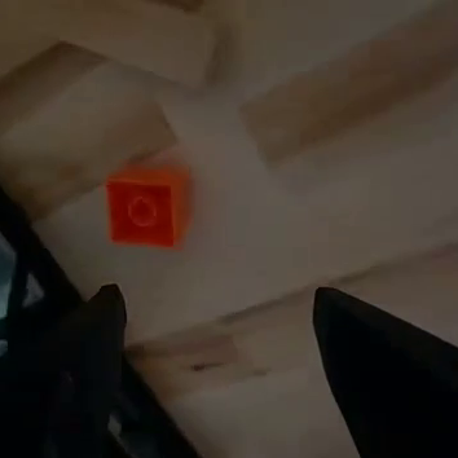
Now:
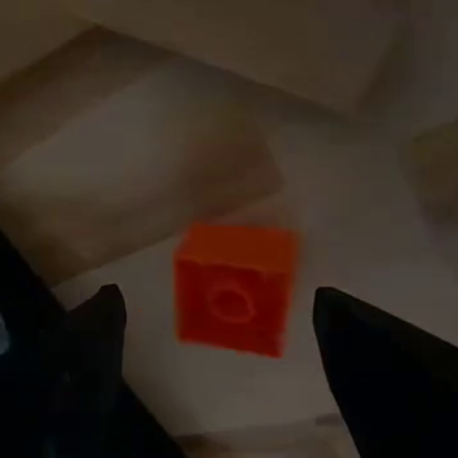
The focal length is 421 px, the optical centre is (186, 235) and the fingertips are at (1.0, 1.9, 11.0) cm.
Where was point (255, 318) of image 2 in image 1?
[158, 222]
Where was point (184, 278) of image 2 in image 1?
[113, 196]
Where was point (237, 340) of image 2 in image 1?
[147, 238]
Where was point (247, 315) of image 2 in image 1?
[153, 219]
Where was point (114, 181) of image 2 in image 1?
[71, 143]
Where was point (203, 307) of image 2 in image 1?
[126, 217]
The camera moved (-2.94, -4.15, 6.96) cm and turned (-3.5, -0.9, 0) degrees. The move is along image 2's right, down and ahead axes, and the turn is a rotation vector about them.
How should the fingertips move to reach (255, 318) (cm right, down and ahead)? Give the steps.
Match in image 1: (158, 222)
Lens distortion: small
Corrected for the turn = (158, 222) rotated by (3.5, 0.9, 0) degrees = (165, 196)
Parallax in y = 196 - 318 = -122 px
Pixels from centre = 196 - 235 = -39 px
Depth = (focal length * move down - pixels from centre * move ahead) / parallax = (421 * (-4.15) - (-39) * 6.96) / (-122) = (-1747.15 - (-271.44)) / (-122) = -1475.71 / (-122) = 12.1 cm
Right of the camera = (x - centre x) * depth / focal length = (255 - 186) * 12.1 / 421 = 2.0 cm
Down from the camera = (y - centre y) * depth / focal length = (318 - 235) * 12.1 / 421 = 2.4 cm
From the fingertips = (right, down, depth) - fingertips = (2.0, 2.4, 12.1) - (1.0, 1.9, 11.0) = (1.0, 0.5, 1.1) cm
Between the fingers? maybe
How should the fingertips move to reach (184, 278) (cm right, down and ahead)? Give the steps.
Match in image 1: (113, 196)
Lens distortion: small
Corrected for the turn = (113, 196) rotated by (3.5, 0.9, 0) degrees = (119, 170)
Parallax in y = 170 - 278 = -108 px
Pixels from centre = 170 - 235 = -65 px
Depth = (focal length * move down - pixels from centre * move ahead) / parallax = (421 * (-4.15) - (-65) * 6.96) / (-108) = (-1747.15 - (-452.4)) / (-108) = -1294.75 / (-108) = 12.0 cm
Right of the camera = (x - centre x) * depth / focal length = (184 - 186) * 12.0 / 421 = -0.1 cm
Down from the camera = (y - centre y) * depth / focal length = (278 - 235) * 12.0 / 421 = 1.2 cm
From the fingertips = (right, down, depth) - fingertips = (-0.1, 1.2, 12.0) - (1.0, 1.9, 11.0) = (-1.1, -0.7, 1.0) cm
Between the fingers? maybe
